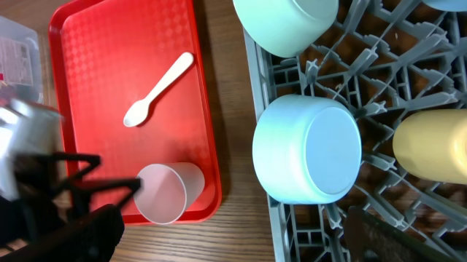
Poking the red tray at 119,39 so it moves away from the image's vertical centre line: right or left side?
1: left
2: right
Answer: 2: right
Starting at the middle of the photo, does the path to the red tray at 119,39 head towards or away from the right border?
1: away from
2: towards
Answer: 1: away from
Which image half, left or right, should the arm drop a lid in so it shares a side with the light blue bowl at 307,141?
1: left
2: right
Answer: 2: right
